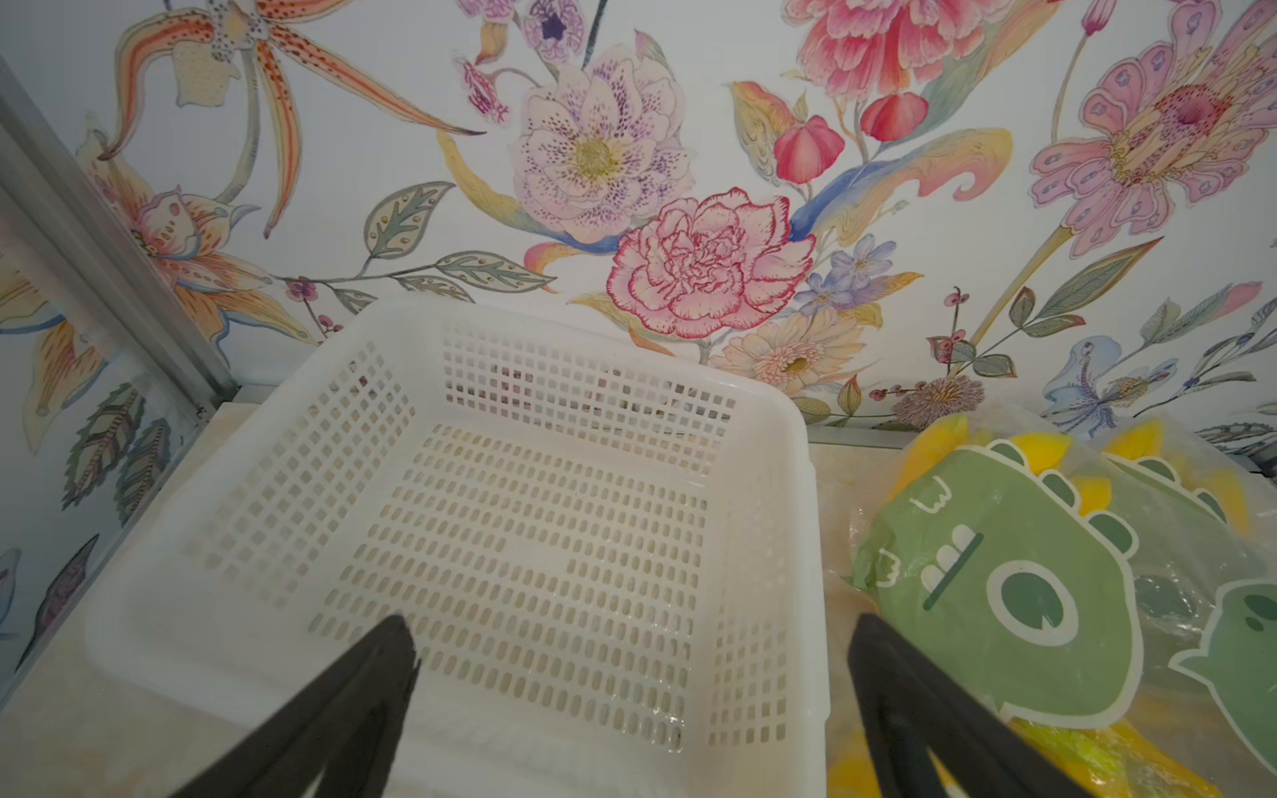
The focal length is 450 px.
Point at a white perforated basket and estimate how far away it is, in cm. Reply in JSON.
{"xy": [507, 477], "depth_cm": 38.1}
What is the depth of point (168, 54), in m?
0.250
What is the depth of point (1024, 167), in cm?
30.0
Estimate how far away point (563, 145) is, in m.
0.285
